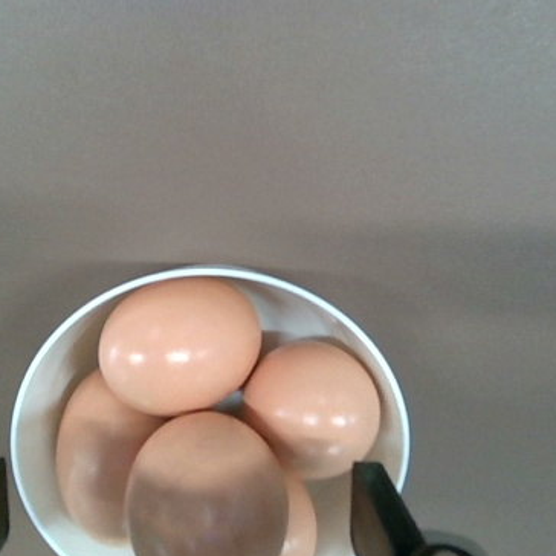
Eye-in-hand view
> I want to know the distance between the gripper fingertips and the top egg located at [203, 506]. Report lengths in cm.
1.7
